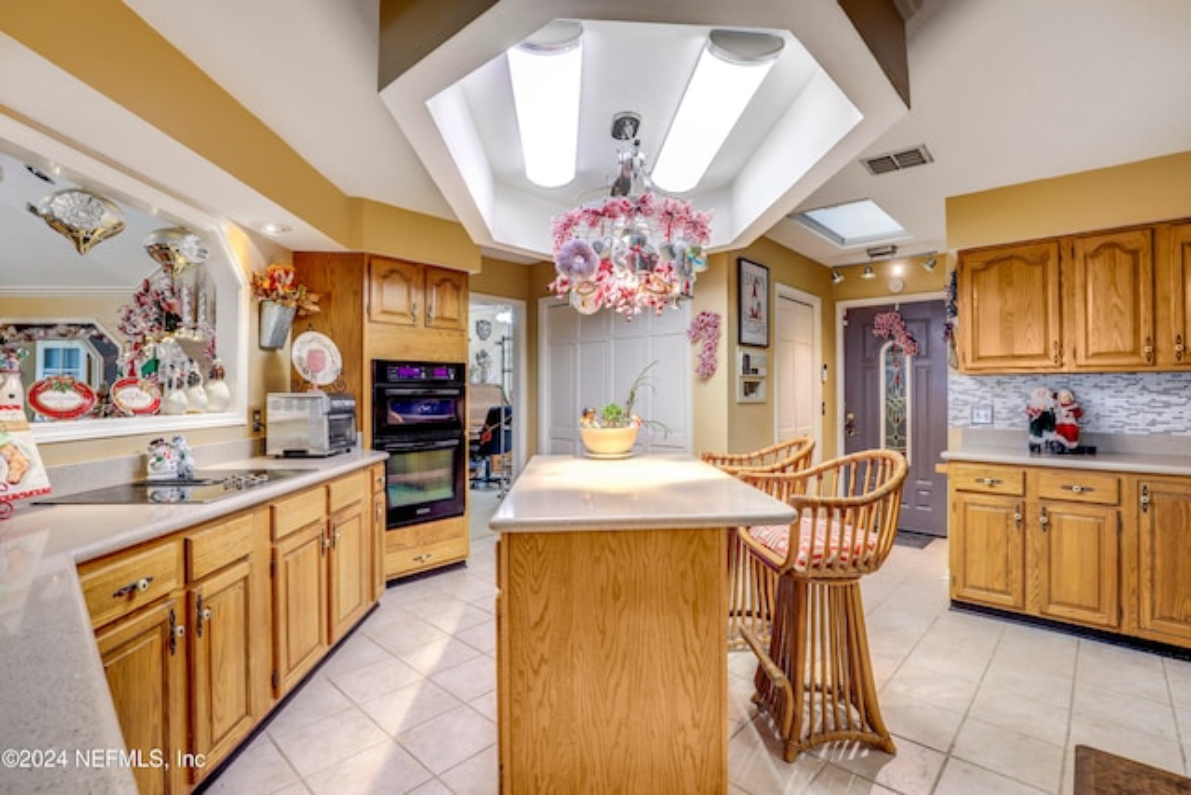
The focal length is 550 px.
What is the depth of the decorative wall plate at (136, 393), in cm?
223.6
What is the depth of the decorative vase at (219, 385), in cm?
272.5
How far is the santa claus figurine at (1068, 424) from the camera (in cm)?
309.4
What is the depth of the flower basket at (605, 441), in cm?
268.4
